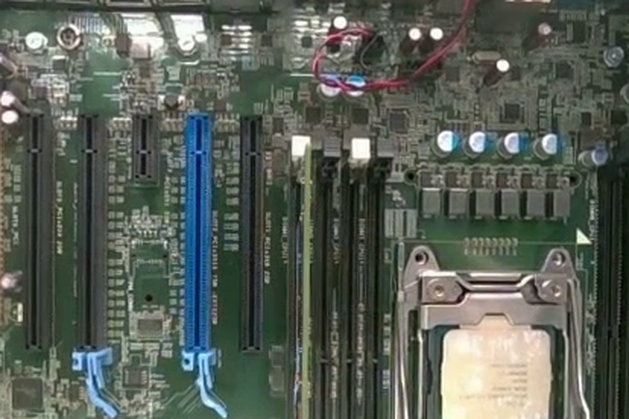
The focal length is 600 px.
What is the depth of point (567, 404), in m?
0.237
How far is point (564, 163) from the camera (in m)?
0.239
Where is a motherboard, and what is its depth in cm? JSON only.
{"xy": [173, 412], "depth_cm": 23.5}
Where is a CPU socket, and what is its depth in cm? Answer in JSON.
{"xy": [494, 381], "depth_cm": 23.3}
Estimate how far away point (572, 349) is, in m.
0.238
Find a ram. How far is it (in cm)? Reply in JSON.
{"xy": [304, 290], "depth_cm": 23.0}
